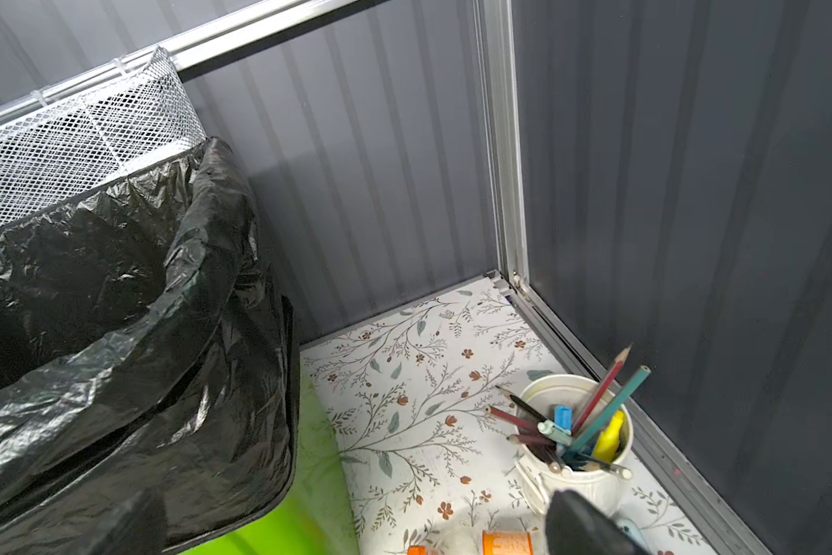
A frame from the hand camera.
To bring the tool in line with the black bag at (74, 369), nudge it left.
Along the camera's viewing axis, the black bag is 14.7 centimetres out.
